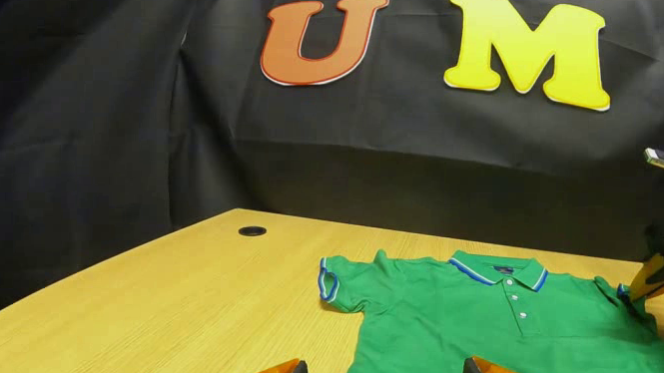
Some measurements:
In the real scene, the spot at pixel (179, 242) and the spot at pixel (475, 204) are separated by 0.552 m, point to point.
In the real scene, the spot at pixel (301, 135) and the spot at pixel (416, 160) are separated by 0.250 m, point to point.
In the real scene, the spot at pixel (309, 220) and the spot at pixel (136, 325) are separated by 0.460 m, point to point.
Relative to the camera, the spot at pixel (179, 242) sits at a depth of 0.503 m.
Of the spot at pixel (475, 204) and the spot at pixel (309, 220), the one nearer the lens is the spot at pixel (475, 204).
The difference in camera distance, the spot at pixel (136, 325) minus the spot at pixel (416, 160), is -0.337 m.
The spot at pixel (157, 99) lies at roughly 0.743 m from the camera.
